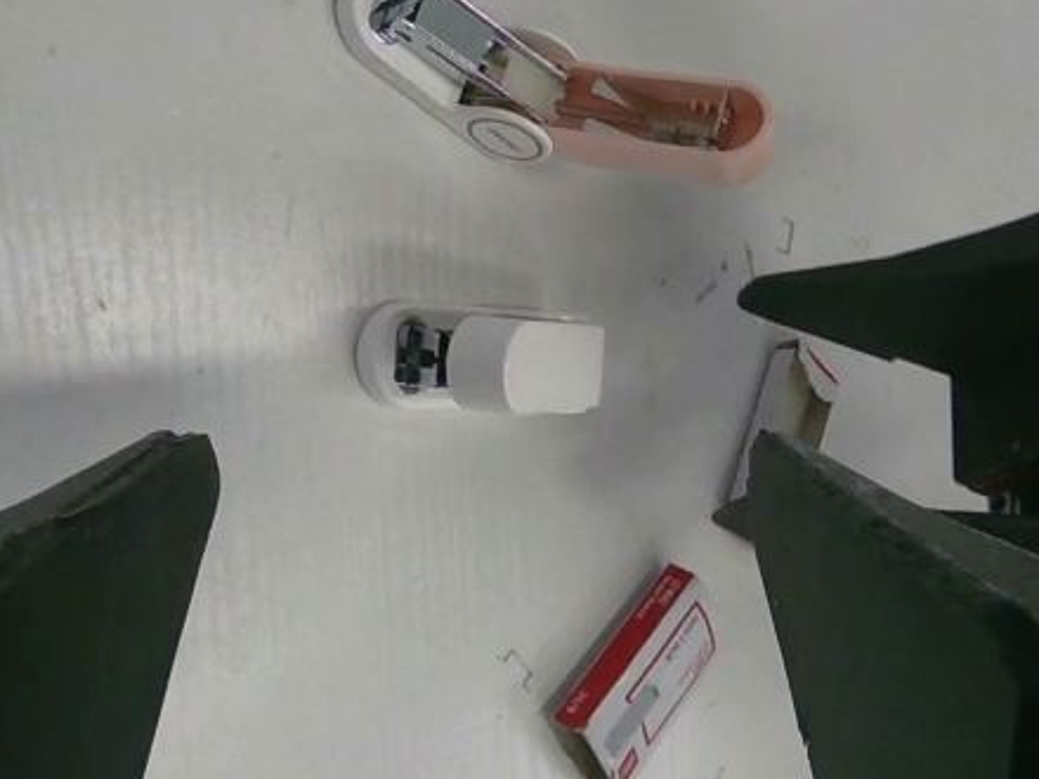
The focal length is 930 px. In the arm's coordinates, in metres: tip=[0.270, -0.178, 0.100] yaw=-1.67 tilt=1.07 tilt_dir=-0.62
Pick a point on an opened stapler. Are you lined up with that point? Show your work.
Opened stapler: at (549, 97)
Spot straight below the gripper: (233, 408)
Error right in the image: about 0.076 m
Error up in the image: about 0.080 m
Image right, in the arm's axes = (cos(yaw), sin(yaw)) = (cos(-1.67), sin(-1.67)) = (-0.099, -0.995)
Image up, in the arm's axes = (-sin(yaw), cos(yaw)) = (0.995, -0.099)
Move = error right * image right + error up * image up = 0.076 * (-0.099, -0.995) + 0.080 * (0.995, -0.099) = (0.072, -0.084) m
Target = tip + move = (0.270, -0.178) + (0.072, -0.084) = (0.342, -0.262) m
Length of the move = sqrt(0.072^2 + (-0.084)^2) = 0.111 m
Lined up (within 0.02 m)? 0.111 >= 0.02, so no
